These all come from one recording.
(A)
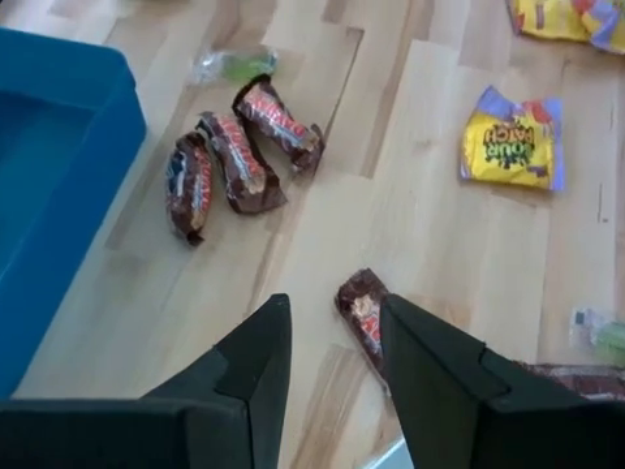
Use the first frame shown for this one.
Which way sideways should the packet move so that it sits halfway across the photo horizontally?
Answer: left
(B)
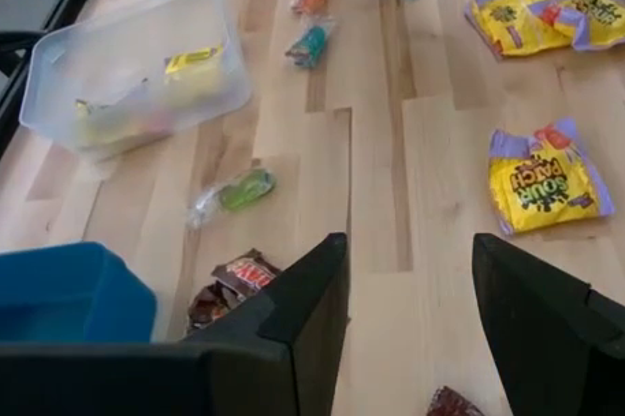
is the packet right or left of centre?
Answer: right
